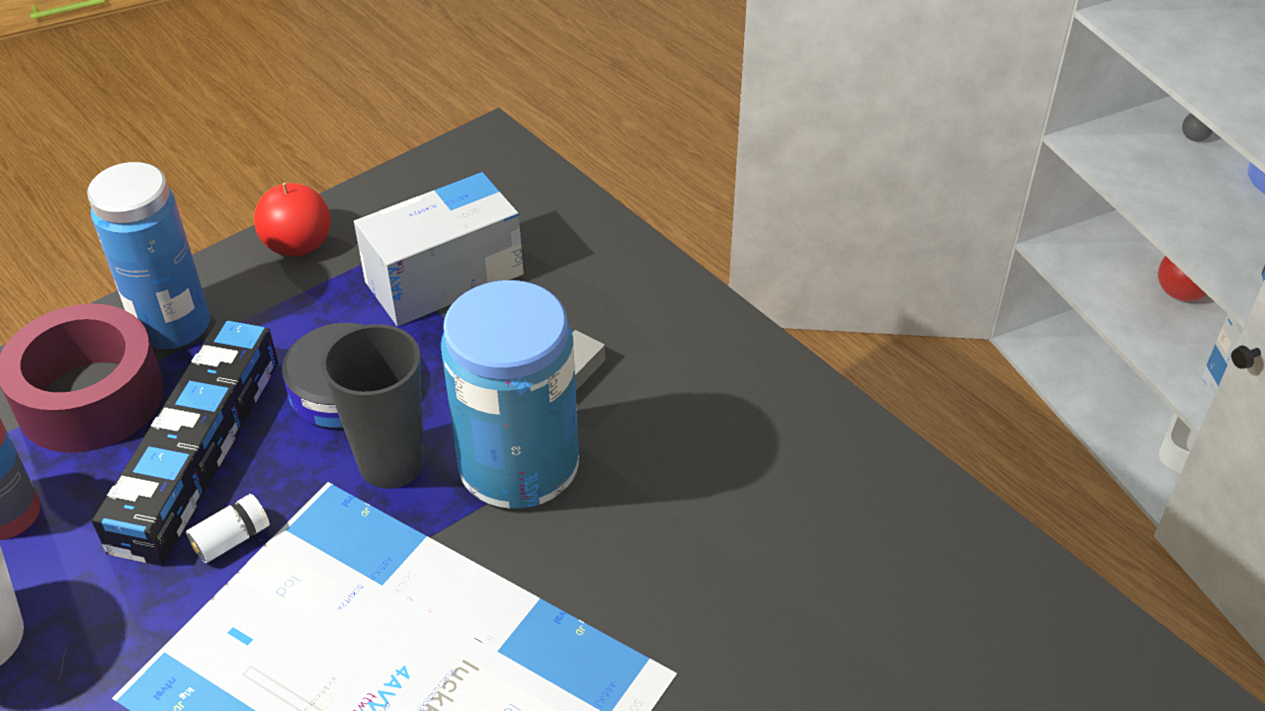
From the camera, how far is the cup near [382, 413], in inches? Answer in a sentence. The camera's distance to the cup near [382, 413] comes out to 38.2 inches.
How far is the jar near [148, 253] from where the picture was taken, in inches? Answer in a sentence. In this image, the depth of the jar near [148, 253] is roughly 41.7 inches.
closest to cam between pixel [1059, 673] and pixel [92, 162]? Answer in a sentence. Of pixel [1059, 673] and pixel [92, 162], nearest the camera position is pixel [1059, 673].
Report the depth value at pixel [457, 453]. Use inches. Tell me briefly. The picture puts pixel [457, 453] at a depth of 40.2 inches.
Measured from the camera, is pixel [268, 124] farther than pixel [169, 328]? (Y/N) Y.
